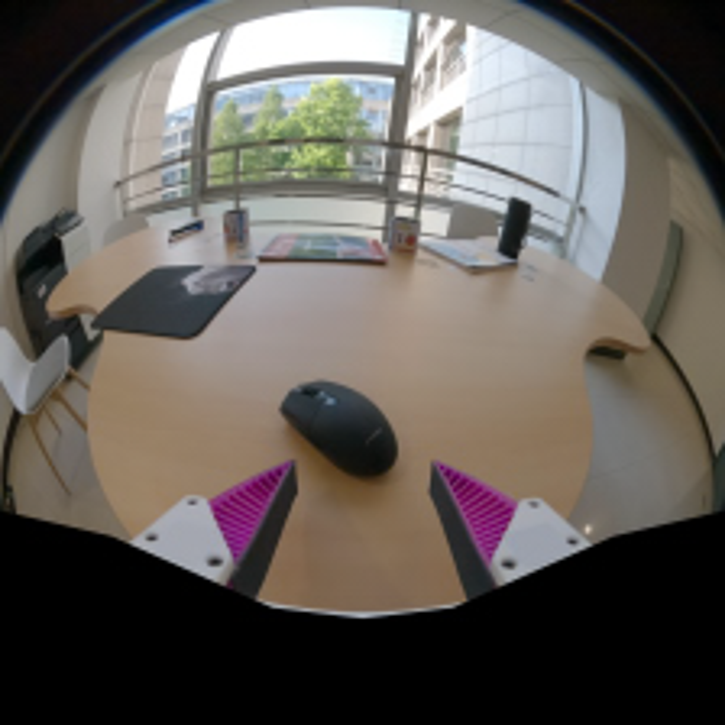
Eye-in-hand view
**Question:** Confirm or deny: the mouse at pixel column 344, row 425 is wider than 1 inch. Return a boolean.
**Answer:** True

